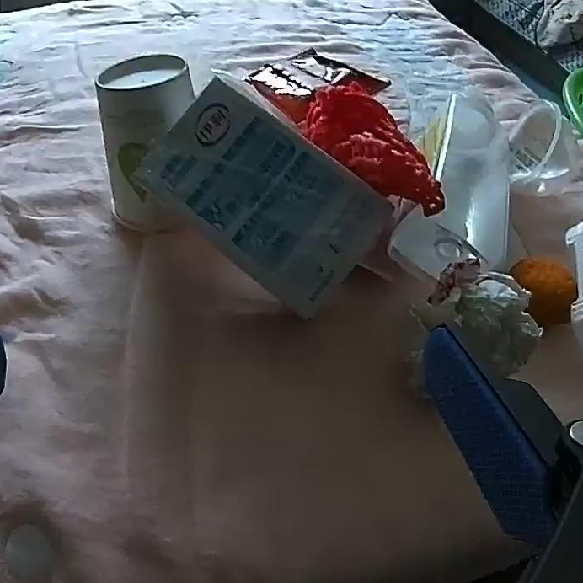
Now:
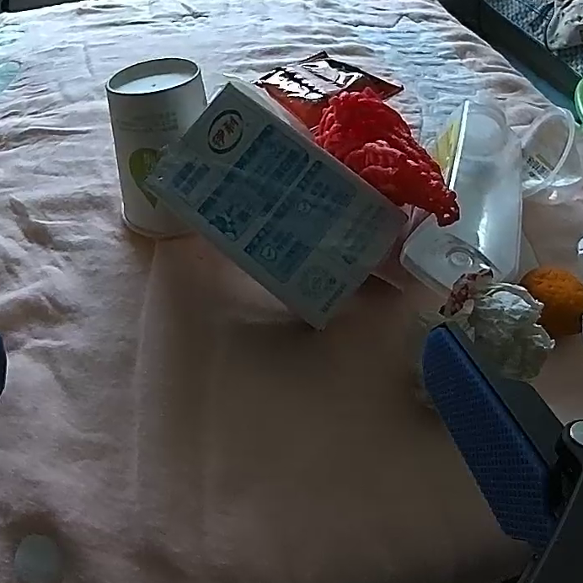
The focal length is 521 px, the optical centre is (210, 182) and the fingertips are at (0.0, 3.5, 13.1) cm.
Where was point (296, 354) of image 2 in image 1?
[286, 344]
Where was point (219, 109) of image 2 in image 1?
[206, 103]
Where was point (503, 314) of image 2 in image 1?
[490, 302]
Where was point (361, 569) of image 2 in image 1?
[353, 561]
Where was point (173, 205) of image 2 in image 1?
[161, 197]
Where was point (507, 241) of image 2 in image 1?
[495, 232]
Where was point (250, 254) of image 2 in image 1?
[238, 244]
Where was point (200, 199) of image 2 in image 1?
[187, 190]
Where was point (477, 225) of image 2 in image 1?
[465, 216]
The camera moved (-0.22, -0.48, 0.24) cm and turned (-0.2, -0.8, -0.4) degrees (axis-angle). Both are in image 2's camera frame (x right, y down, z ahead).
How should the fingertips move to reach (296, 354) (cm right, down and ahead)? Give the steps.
In image 1: (286, 344)
Lens distortion: too large to triangulate
Estimated depth ≈ 23.4 cm
Right of the camera ≈ 4.1 cm
Down from the camera ≈ 8.1 cm
Offset = (right, down, depth) − fingertips = (4.1, 8.1, 23.4) − (0.0, 3.5, 13.1) = (4.1, 4.6, 10.3) cm
Between the fingers? no
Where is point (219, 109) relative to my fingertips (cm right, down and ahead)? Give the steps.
In image 1: (206, 103)
Lens distortion: small
Without the rotation = (206, 103) rotated by (0.2, 0.8, 0.4) degrees = (214, 101)
Shift in y = 101 − 109 = -8 px, too small to triangulate
Estimated depth ≈ 24.3 cm
Right of the camera = (x − centre x) × depth / focal length = (219 − 210) × 24.3 / 521 = 0.4 cm
Down from the camera = (y − centre y) × depth / focal length = (109 − 182) × 24.3 / 521 = -3.4 cm
Offset = (right, down, depth) − fingertips = (0.4, -3.4, 24.3) − (0.0, 3.5, 13.1) = (0.4, -6.9, 11.2) cm
Between the fingers? no
